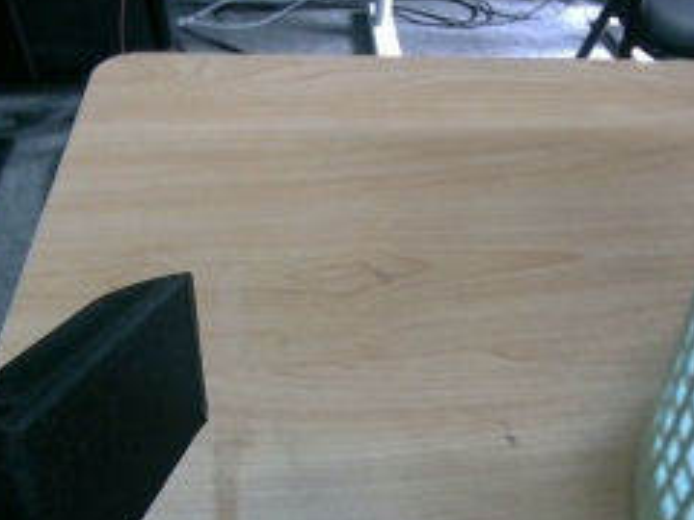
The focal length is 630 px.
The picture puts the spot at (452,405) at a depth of 221 millimetres.
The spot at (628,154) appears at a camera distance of 340 millimetres.
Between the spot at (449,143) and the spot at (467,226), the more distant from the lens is the spot at (449,143).
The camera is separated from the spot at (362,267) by 272 millimetres.
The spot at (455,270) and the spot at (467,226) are 30 millimetres apart.
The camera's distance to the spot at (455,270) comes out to 271 millimetres.
